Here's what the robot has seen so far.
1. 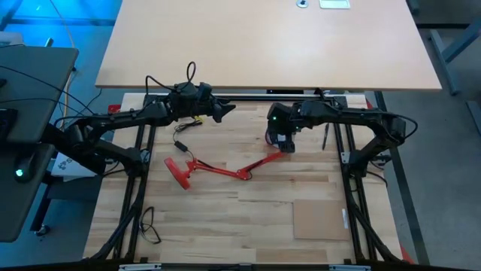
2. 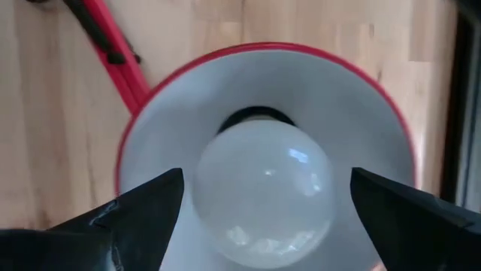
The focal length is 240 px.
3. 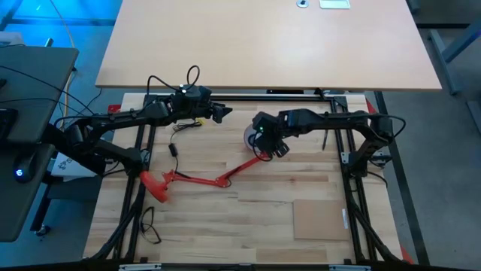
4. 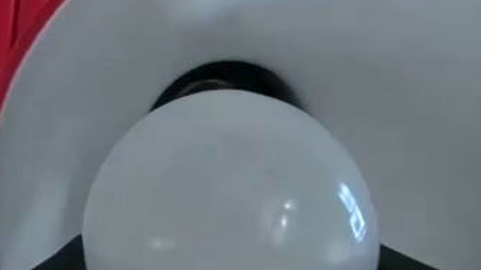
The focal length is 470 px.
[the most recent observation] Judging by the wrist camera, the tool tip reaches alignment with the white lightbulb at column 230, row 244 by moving up.
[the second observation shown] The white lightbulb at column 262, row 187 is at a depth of 9.0 cm.
